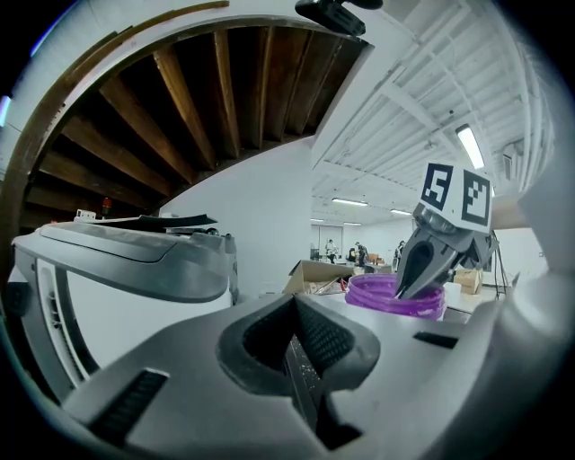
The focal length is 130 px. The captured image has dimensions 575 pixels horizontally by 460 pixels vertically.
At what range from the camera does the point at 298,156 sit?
5.233 ft

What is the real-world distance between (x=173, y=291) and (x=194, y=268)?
56mm

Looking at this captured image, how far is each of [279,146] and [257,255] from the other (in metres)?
1.310

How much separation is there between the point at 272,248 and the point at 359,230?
15.224 feet

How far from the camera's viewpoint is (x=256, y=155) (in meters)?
1.411

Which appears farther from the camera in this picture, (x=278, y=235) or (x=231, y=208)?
(x=278, y=235)

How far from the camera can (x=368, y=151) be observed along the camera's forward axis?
1.896 meters

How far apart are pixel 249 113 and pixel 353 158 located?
196.4 cm

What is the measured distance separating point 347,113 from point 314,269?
153.8 centimetres

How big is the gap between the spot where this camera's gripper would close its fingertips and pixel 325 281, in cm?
109.0

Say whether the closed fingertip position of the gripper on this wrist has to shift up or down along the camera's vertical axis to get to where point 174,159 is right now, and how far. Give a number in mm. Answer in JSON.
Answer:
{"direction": "up", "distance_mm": 622}

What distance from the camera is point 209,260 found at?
250mm

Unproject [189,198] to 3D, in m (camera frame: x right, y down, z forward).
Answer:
(-1.047, -0.319, 1.201)

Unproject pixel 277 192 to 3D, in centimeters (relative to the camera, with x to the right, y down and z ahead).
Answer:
(-14.9, -41.1, 150.7)

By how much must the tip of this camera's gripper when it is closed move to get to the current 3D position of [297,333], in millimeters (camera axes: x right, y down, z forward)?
(-2, 32, -16)

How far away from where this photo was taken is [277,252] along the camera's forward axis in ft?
4.958

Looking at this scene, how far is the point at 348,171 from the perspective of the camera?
2512 millimetres

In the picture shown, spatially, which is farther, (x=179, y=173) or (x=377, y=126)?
(x=377, y=126)

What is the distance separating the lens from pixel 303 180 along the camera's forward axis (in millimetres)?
1627

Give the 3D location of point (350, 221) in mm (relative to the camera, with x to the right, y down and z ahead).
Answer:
(2068, -251, 4407)

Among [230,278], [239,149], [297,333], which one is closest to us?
[297,333]

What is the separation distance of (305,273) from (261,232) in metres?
0.681

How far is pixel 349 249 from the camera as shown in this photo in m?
4.886

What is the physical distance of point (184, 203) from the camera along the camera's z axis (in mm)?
1186

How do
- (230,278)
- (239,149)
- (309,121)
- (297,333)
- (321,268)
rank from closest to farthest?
(297,333)
(230,278)
(321,268)
(239,149)
(309,121)

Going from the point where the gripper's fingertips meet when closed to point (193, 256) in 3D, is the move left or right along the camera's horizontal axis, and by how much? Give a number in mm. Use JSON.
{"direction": "left", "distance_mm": 184}

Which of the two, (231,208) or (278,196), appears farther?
(278,196)
